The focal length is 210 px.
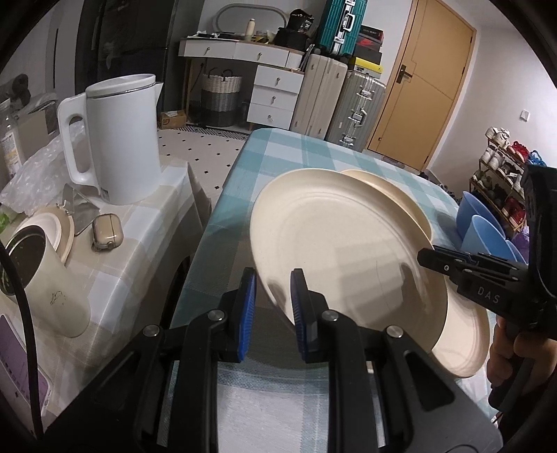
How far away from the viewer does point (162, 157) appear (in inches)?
22.22

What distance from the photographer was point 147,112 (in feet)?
1.097

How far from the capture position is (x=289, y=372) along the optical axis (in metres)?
0.162

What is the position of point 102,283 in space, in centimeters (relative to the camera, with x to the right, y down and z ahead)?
(-28.3, 11.2, 25.7)

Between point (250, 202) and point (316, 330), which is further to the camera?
point (250, 202)

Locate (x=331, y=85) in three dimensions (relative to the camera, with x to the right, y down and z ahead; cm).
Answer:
(52.6, -115.8, 159.4)

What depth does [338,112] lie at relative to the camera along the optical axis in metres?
1.759

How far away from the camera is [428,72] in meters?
1.676

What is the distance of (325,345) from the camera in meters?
0.064

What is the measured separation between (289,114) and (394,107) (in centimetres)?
148.7

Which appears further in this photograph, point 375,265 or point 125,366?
point 375,265

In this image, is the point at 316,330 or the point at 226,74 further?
the point at 226,74

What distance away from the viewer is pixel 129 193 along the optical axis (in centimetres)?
39.1

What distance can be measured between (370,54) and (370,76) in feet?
0.847

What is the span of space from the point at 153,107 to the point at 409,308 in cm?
52.7

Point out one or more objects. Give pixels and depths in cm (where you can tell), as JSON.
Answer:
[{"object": "white kettle", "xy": [118, 139], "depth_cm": 31.1}, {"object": "cream mug", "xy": [41, 279]}, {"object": "small case", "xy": [107, 237], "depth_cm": 29.4}]

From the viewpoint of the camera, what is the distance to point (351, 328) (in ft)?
0.216

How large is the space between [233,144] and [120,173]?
58.22 inches
